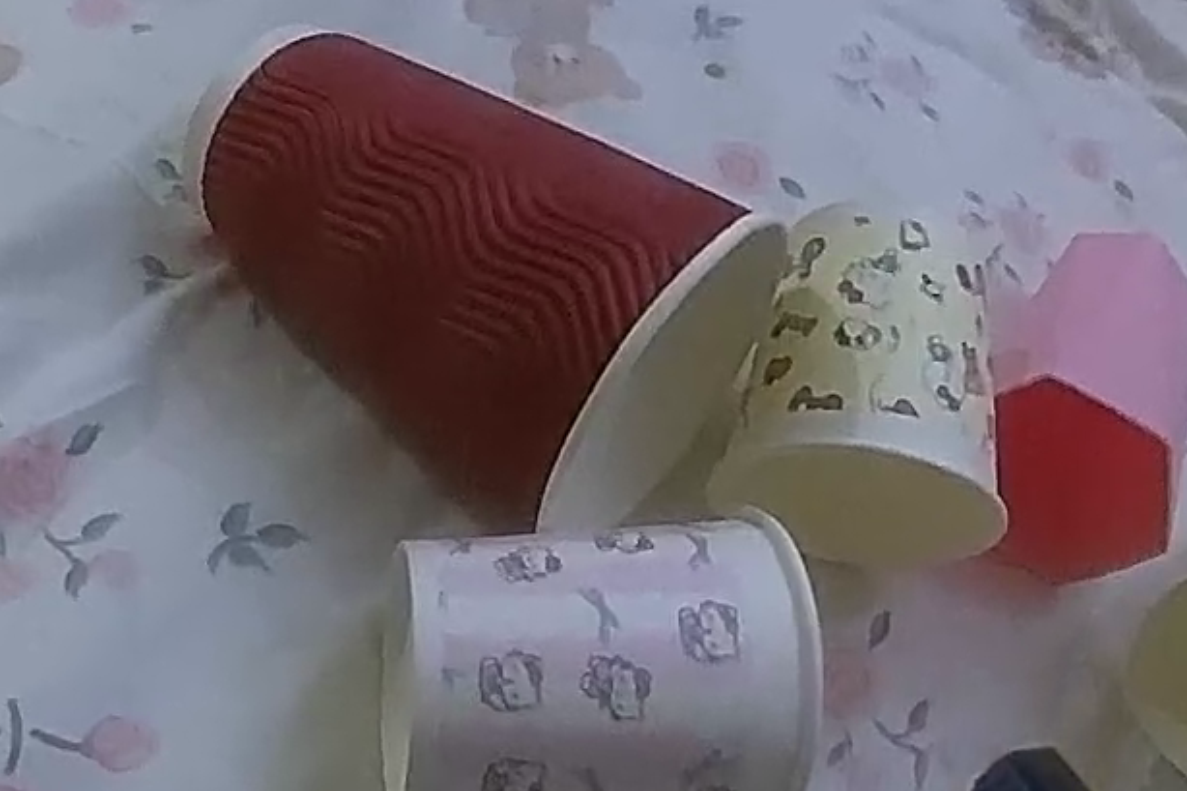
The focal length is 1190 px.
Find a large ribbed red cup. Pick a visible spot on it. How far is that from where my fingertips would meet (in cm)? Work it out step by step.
Where the fingertips would meet: pixel (458, 724), depth ≈ 13.1 cm
Large ribbed red cup: pixel (544, 312), depth ≈ 22.8 cm
Ahead = object depth - fingertip depth = 22.8 - 13.1 = 9.7 cm
Right of the fingertips ≈ 1.6 cm
Down from the fingertips ≈ -5.4 cm
Distance = √(ahead² + right² + down²) = √(9.7² + 1.6² + (-5.4)²) = 11.2 cm
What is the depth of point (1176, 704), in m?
0.276
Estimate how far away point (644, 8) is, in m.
0.392
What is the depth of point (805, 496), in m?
0.265
